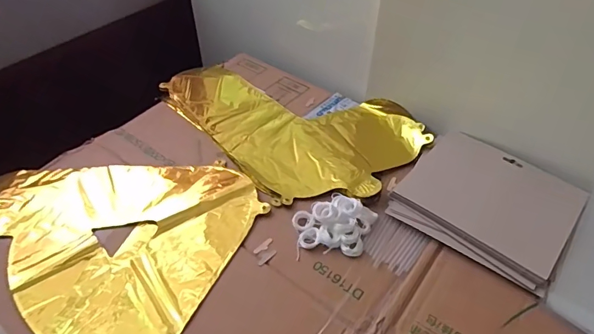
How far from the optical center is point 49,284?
1.562 ft

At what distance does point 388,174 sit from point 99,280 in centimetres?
38.4

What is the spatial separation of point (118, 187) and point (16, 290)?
0.168 metres

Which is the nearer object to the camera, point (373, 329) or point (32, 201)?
point (373, 329)

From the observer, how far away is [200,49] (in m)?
0.999

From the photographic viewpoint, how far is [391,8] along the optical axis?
0.600 m

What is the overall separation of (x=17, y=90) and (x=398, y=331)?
82.9cm

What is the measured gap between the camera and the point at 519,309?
46.8 cm

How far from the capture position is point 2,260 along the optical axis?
496 millimetres

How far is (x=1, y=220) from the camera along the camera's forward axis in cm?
53.8

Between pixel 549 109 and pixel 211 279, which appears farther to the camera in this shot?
pixel 549 109

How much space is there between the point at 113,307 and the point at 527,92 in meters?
0.635

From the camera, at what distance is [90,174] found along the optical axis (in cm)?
59.0

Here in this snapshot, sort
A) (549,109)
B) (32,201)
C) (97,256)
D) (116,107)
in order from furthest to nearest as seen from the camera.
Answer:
(116,107), (549,109), (32,201), (97,256)

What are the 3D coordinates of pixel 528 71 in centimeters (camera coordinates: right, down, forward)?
(35.0, -14.4, 65.6)

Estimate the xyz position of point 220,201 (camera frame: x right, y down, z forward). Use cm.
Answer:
(-9.9, 4.5, 55.8)

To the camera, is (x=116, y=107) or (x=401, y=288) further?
(x=116, y=107)

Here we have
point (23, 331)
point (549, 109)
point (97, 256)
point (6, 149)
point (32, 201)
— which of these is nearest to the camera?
point (23, 331)

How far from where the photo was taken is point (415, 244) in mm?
520

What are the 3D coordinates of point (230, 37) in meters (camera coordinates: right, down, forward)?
(-0.154, -0.301, 1.011)

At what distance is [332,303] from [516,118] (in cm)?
42.5

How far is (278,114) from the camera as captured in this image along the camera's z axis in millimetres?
685

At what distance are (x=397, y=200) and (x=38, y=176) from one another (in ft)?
1.588
